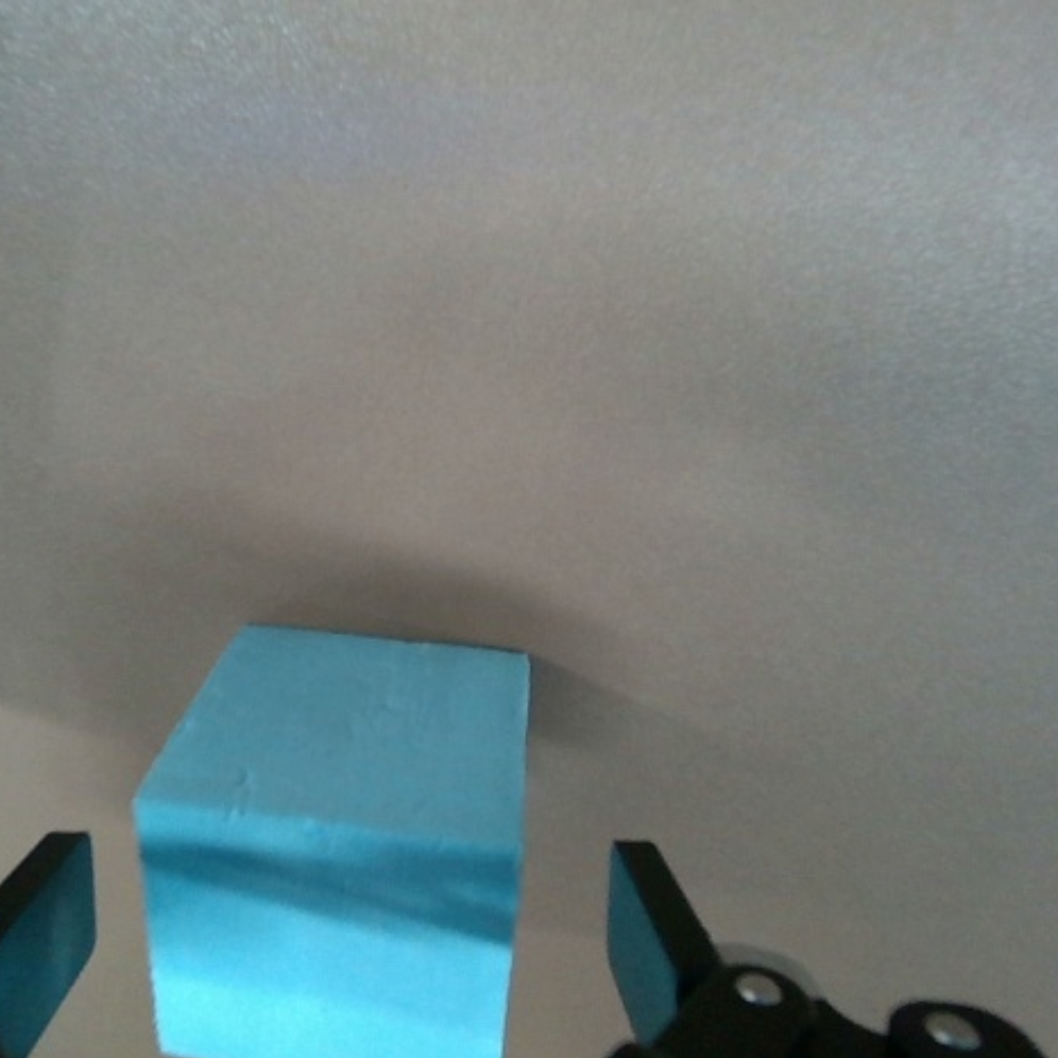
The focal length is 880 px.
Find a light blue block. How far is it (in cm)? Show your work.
Location: (327, 809)
Edge pixels: (140, 838), (518, 877)
Size in the image = √((518 - 140)² + (877 - 838)²) = 380 px
Physical size ≈ 5.9 cm
Distance from the camera = focal length × physical size / size in the image = 880 × 5.9 / 380 = 13.7 cm
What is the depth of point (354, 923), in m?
0.139
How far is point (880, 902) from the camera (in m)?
0.192
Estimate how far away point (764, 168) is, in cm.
14.0
